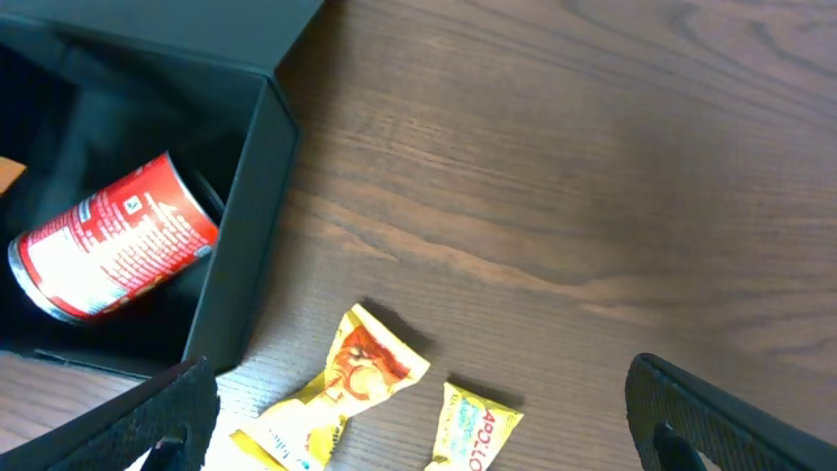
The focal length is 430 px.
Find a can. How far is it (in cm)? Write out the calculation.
Location: (137, 230)
Opposite edges: (27, 294), (195, 200)
Apparent size = √((195 - 27)² + (294 - 200)²) = 193 px
True size ≈ 10.2 cm
Distance from the camera = focal length · true size / apparent size = 430 · 10.2 / 193 = 22.7 cm
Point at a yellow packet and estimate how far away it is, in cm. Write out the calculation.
Location: (478, 423)
Opposite edges: (439, 427), (504, 442)
Apparent size = √((504 - 439)² + (442 - 427)²) = 67 px
True size ≈ 4.2 cm
Distance from the camera = focal length · true size / apparent size = 430 · 4.2 / 67 = 27.0 cm
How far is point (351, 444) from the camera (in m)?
0.289
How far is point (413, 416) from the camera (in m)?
0.295
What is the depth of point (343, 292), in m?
0.309
